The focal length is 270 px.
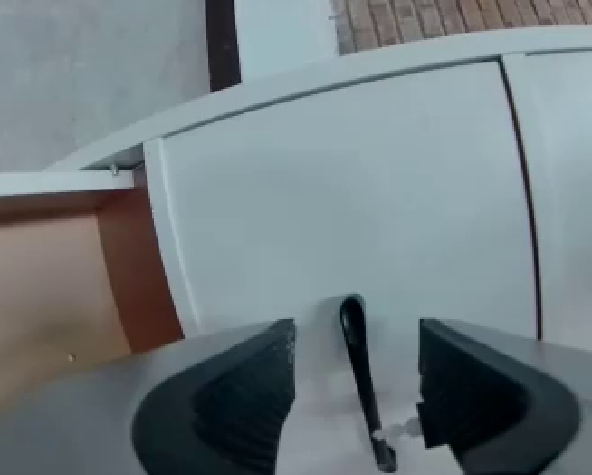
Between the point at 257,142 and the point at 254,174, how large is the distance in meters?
0.015

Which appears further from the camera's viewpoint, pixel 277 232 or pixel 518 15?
pixel 518 15

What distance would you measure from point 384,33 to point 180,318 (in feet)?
2.431

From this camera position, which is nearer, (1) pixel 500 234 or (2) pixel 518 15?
(1) pixel 500 234

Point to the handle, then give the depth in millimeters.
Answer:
(357,350), 125 millimeters

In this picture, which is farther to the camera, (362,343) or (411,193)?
(362,343)

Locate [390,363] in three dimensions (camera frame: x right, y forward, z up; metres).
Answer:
(0.042, 0.124, -0.062)

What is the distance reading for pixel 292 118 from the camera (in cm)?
11.4

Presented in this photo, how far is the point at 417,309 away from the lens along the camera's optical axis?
0.374 feet

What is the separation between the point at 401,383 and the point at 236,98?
6.23 inches

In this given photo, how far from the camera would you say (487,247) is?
99 mm

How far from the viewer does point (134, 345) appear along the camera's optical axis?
252 millimetres

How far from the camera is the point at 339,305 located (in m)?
0.125

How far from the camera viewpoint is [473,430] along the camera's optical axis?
0.207 feet

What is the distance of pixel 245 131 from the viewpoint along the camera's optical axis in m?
0.122

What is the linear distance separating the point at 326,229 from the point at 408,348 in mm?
68

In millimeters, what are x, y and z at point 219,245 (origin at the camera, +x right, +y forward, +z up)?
(-37, 137, -4)

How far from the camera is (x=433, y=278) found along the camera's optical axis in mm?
109
